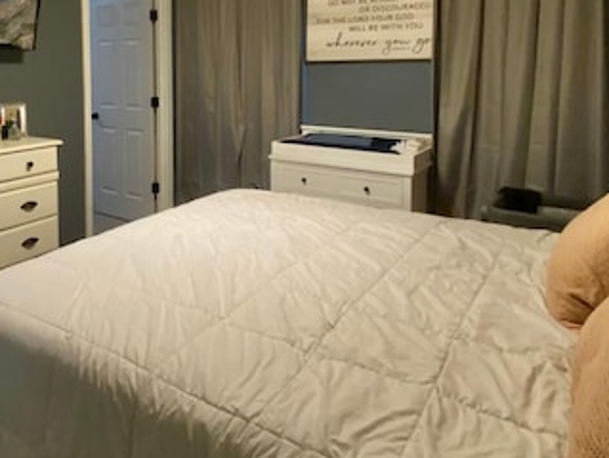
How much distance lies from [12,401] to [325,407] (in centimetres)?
72

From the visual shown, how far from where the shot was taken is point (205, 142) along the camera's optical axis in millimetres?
4506

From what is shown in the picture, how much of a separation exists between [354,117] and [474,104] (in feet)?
2.56

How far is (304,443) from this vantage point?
3.44ft

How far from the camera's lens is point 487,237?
2.27 m

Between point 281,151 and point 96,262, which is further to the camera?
point 281,151

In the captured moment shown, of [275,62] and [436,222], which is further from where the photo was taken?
[275,62]

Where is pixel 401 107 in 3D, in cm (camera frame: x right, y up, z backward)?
(60, 77, -387)

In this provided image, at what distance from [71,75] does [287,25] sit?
1497 mm

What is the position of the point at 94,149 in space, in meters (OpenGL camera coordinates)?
(-1.85, 0.70, -5.10)

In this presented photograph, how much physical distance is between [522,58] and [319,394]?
280 centimetres

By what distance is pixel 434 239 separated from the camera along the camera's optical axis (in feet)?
7.27

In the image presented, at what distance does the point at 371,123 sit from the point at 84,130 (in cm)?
193

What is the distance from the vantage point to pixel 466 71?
3.57m

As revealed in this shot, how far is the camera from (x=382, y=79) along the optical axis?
3.90 m

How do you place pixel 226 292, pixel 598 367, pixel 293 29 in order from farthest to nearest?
pixel 293 29
pixel 226 292
pixel 598 367

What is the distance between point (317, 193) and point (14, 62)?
6.64 ft

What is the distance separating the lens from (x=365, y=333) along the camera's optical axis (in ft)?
4.72

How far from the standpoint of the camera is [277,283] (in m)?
1.72

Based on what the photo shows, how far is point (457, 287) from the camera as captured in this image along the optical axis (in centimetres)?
177

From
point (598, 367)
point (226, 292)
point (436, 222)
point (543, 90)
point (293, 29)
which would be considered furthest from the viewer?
point (293, 29)

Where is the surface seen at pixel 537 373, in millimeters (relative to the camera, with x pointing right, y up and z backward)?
(450, -278, -1300)

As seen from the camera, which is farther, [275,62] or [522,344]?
[275,62]
